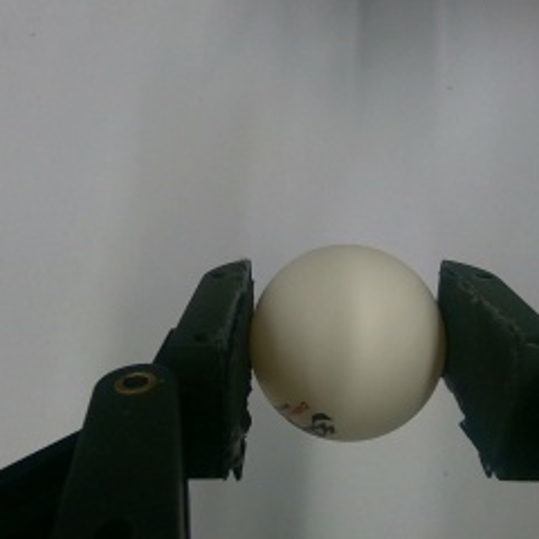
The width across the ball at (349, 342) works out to 0.033 m.
